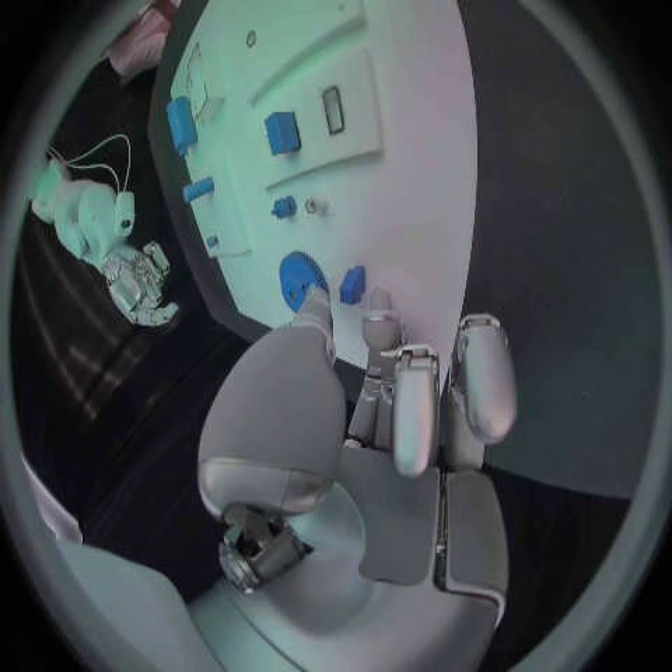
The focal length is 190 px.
The distance from the camera to the point at (x=356, y=217) is 123 millimeters.
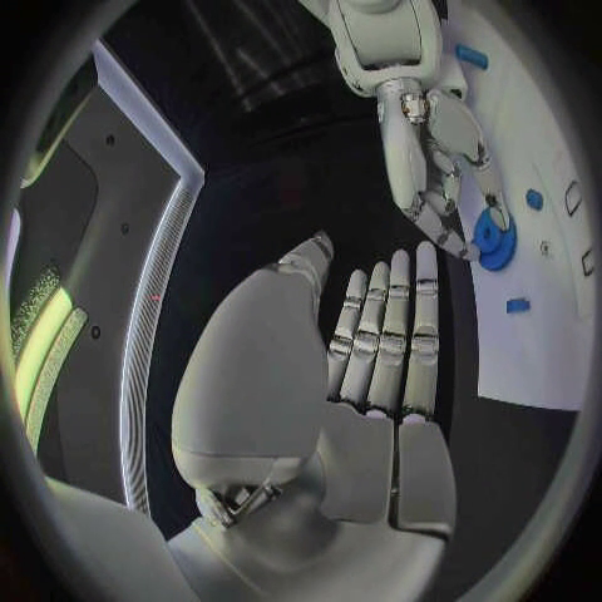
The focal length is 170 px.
The distance from the camera to the point at (x=329, y=110) is 980 millimeters.
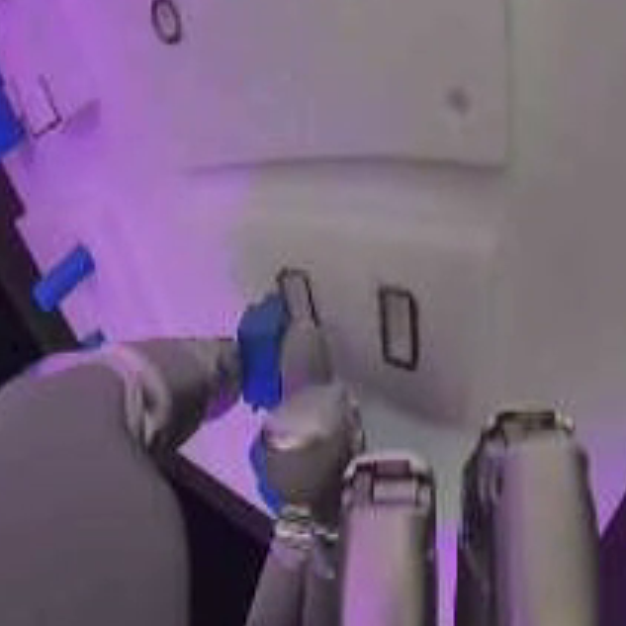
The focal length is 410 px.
The distance from the camera to the point at (x=247, y=123) is 116 millimeters.
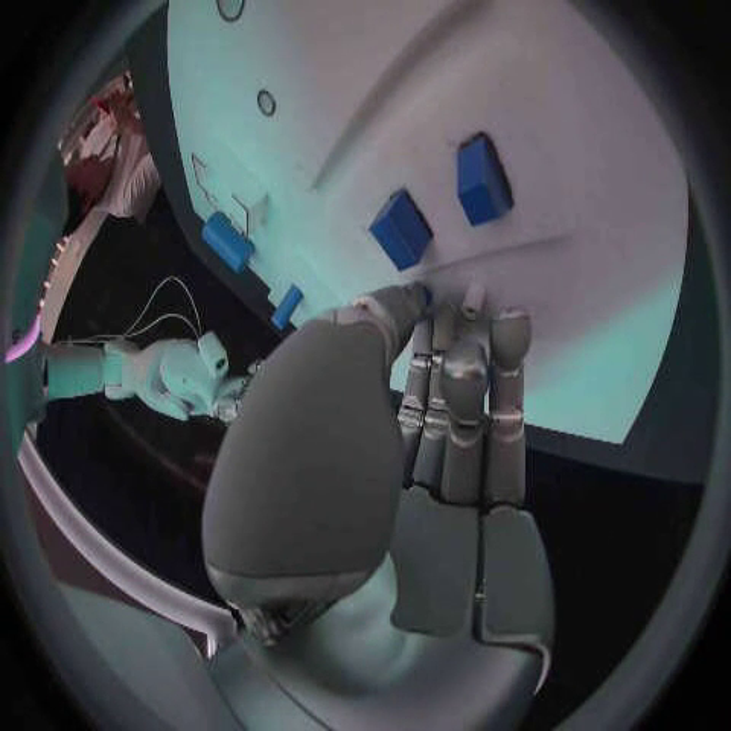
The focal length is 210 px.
The distance from the camera to the point at (x=504, y=299) is 94 millimeters.
